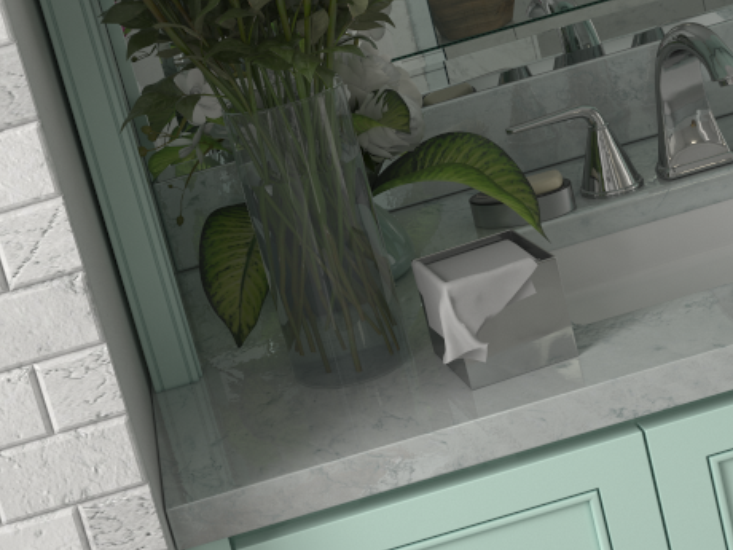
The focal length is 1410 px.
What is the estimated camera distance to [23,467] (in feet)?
3.99

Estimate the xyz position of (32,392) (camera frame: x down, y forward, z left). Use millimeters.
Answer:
(101, 1199, 284)

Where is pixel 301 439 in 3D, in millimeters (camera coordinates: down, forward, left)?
(159, 1404, 64)

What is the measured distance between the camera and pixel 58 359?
47.1 inches

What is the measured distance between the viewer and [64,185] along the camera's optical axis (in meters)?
1.21

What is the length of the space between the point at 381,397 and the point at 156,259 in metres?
0.30

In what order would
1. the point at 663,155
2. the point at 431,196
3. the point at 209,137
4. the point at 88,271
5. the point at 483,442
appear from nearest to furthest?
the point at 88,271 → the point at 483,442 → the point at 209,137 → the point at 663,155 → the point at 431,196

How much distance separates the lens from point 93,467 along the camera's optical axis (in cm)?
123

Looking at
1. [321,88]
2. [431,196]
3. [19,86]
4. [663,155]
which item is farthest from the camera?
[431,196]

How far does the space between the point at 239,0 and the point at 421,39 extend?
64 centimetres

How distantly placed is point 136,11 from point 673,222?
83 centimetres

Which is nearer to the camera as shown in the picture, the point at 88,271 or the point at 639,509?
the point at 88,271

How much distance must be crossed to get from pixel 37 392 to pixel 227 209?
55 centimetres

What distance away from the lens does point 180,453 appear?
144cm

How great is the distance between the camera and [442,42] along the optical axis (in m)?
2.00

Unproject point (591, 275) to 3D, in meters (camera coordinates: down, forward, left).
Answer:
(0.00, 1.88, -0.29)

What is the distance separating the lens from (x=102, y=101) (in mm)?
1494

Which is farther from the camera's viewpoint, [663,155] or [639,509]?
[663,155]

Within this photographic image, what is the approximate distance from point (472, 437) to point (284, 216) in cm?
29

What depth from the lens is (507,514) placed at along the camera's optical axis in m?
1.40

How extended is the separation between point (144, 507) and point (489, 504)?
343 millimetres

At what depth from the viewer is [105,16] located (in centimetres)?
136

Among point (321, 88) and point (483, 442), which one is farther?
point (321, 88)
